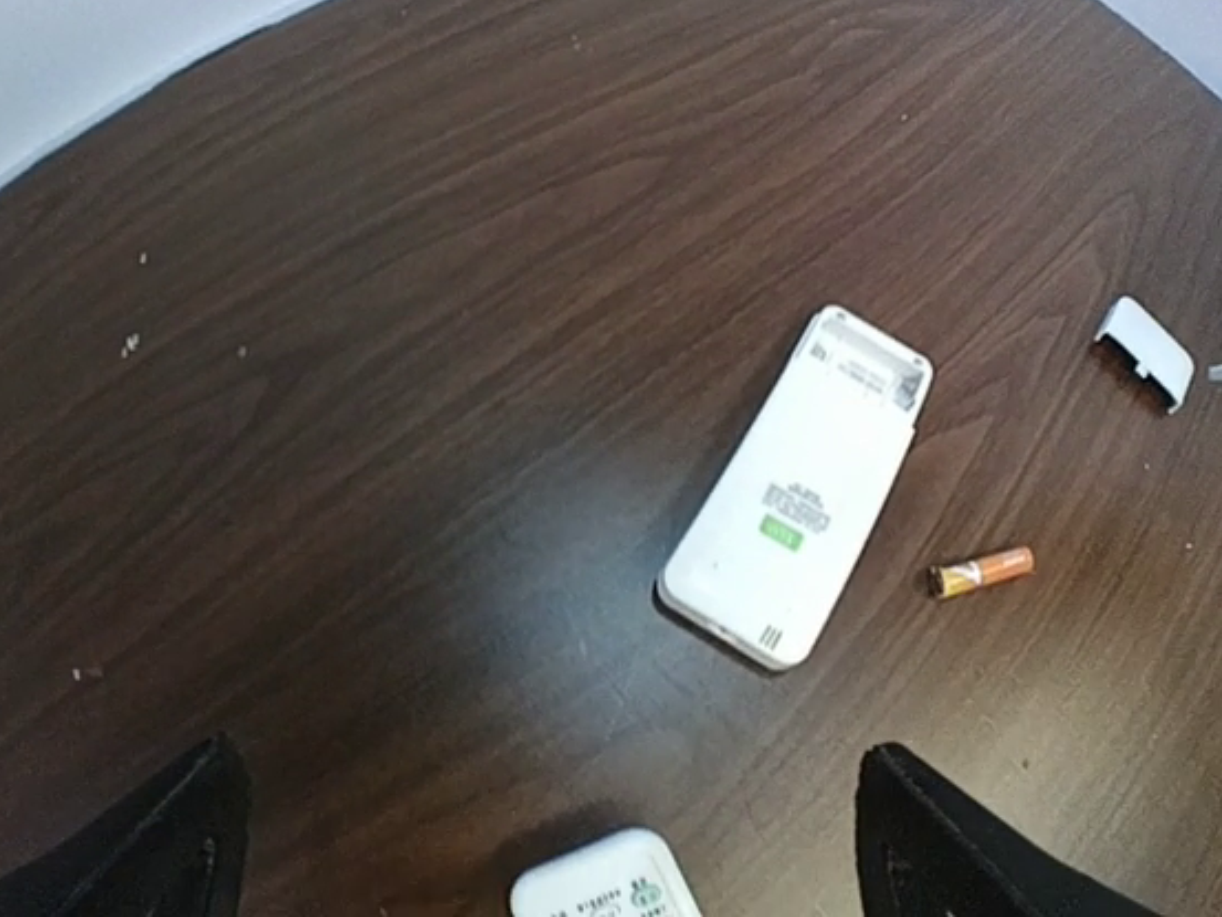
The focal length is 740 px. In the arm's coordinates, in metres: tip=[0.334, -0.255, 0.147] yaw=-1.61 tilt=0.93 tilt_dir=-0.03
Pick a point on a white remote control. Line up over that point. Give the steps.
White remote control: at (624, 873)
Going straight down, the gripper lands at: (554, 787)
Error right in the picture ≈ 0.021 m
Error up in the picture ≈ -0.025 m
Picture right, in the arm's axes = (cos(yaw), sin(yaw)) = (cos(-1.61), sin(-1.61)) = (-0.039, -0.999)
Picture up, in the arm's axes = (-sin(yaw), cos(yaw)) = (0.999, -0.039)
Move = error right × picture right + error up × picture up = 0.021 × (-0.039, -0.999) + (-0.025) × (0.999, -0.039) = (-0.026, -0.020) m
Target = tip + move = (0.334, -0.255) + (-0.026, -0.020) = (0.308, -0.275) m
Distance to move = √((-0.026)² + (-0.020)²) = 0.033 m
Lined up already (within 0.02 m)? 0.033 ≥ 0.02, so no
